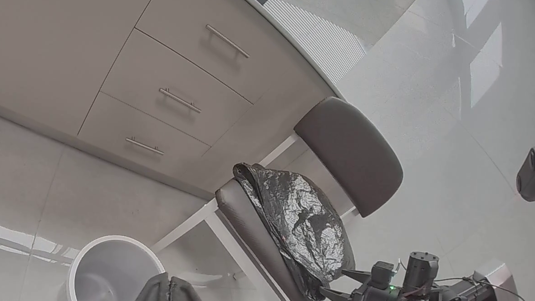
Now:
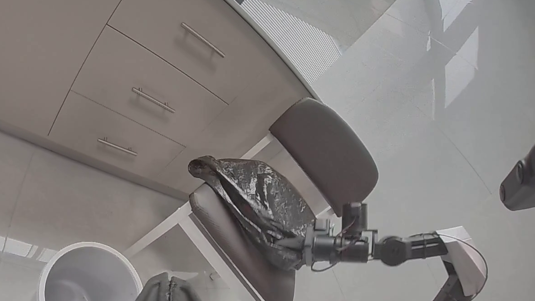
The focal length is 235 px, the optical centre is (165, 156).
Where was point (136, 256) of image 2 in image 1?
[163, 251]
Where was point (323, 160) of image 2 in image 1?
[347, 159]
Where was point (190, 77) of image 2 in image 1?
[216, 77]
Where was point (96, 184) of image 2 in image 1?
[123, 182]
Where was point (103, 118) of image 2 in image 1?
[131, 118]
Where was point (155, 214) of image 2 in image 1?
[181, 212]
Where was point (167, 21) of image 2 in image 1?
[192, 23]
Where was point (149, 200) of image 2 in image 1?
[174, 199]
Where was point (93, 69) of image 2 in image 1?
[121, 71]
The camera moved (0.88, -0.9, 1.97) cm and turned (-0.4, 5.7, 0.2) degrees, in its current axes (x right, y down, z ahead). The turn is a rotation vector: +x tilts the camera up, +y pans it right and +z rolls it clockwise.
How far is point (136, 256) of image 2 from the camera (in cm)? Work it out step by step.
Match in image 1: (163, 251)
Lens distortion: small
Corrected for the turn = (163, 251) rotated by (0.4, -5.7, -0.2) degrees = (140, 250)
Disparity in y = 250 − 256 = -6 px, too small to triangulate
Depth ≈ 82.8 cm
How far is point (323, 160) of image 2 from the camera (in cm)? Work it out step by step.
Match in image 1: (347, 159)
Lens distortion: too large to triangulate
Depth ≈ 66.0 cm
